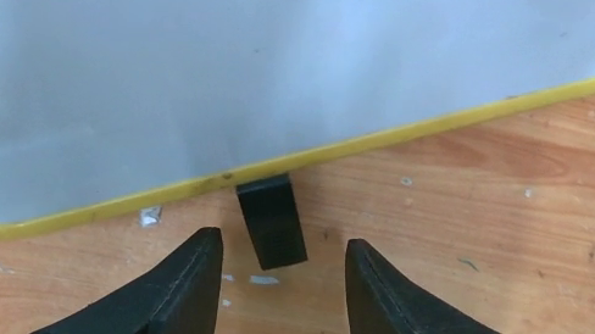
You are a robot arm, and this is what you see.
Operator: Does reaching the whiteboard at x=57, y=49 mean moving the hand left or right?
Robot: Left!
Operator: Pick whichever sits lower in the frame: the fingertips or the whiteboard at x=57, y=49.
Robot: The fingertips
